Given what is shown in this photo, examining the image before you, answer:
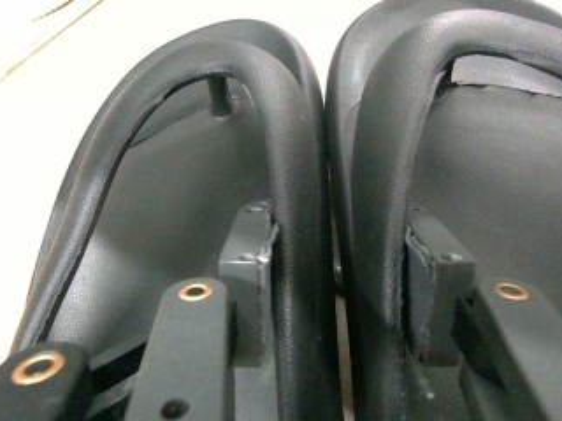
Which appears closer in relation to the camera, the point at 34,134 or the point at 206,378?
the point at 206,378

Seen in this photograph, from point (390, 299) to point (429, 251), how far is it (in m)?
0.015

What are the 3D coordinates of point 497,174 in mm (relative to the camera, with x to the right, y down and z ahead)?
(87, -14, 148)

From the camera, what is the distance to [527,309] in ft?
0.209

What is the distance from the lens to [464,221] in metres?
0.136

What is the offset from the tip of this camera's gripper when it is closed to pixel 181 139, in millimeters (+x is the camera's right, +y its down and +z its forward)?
(-58, -40, 58)

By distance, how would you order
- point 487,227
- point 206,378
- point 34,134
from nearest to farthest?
1. point 206,378
2. point 487,227
3. point 34,134

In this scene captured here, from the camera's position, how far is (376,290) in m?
0.085

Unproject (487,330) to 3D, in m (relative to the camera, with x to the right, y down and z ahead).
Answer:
(0.035, 0.021, 0.063)

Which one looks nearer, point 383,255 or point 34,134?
point 383,255

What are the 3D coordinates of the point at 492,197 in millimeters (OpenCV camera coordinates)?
(81, -5, 142)

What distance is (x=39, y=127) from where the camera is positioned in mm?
239

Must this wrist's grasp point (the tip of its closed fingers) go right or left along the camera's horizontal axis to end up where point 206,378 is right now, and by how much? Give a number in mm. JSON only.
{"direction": "left", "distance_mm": 25}

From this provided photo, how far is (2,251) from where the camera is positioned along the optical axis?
0.193m

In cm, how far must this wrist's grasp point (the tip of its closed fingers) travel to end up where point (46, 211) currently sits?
16.2

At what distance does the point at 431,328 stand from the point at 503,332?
0.016m

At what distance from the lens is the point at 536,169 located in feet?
0.488

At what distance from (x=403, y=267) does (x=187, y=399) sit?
54 mm

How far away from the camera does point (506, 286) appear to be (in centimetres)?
7.0

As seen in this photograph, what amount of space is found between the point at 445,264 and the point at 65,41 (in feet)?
1.026

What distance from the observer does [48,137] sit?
232mm

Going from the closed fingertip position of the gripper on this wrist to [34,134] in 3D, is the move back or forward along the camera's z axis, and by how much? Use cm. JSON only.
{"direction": "forward", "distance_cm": 12.5}

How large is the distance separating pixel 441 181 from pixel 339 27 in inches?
5.51

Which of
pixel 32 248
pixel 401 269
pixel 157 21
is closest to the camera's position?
pixel 401 269

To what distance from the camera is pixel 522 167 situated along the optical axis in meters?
0.150

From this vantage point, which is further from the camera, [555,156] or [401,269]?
[555,156]
